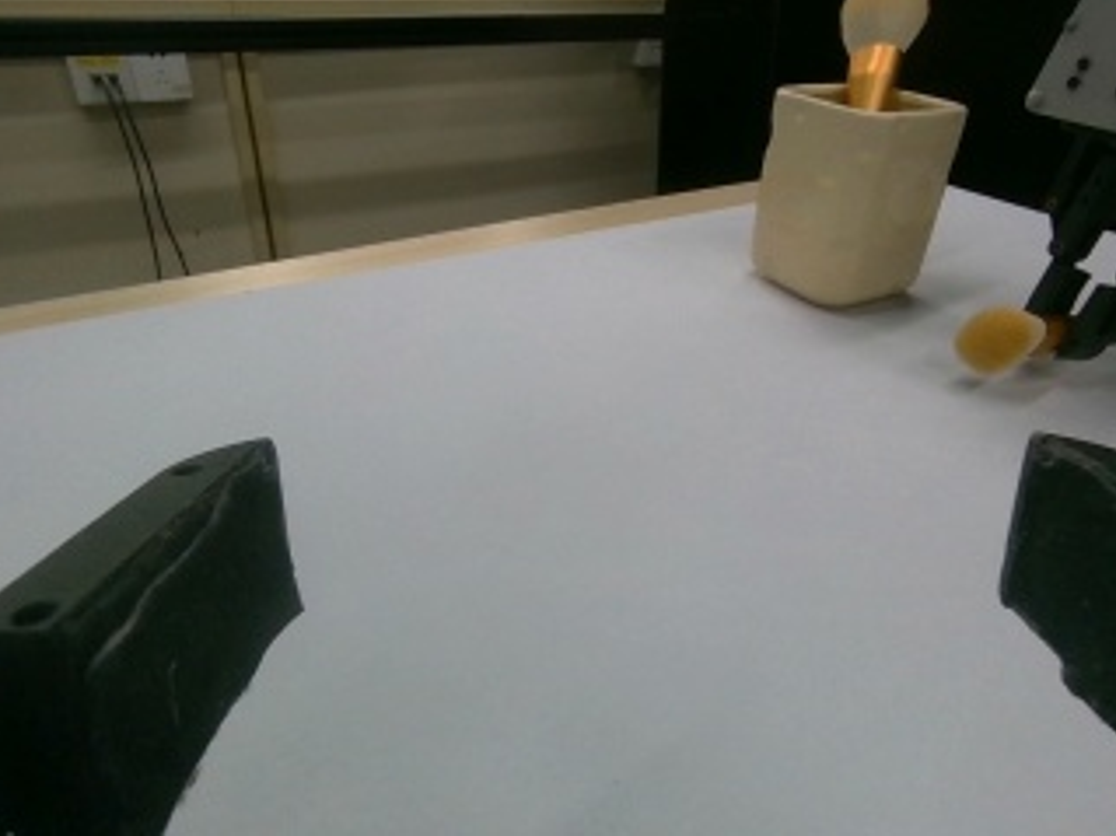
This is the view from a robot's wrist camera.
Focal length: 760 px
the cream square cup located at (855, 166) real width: 10 centimetres
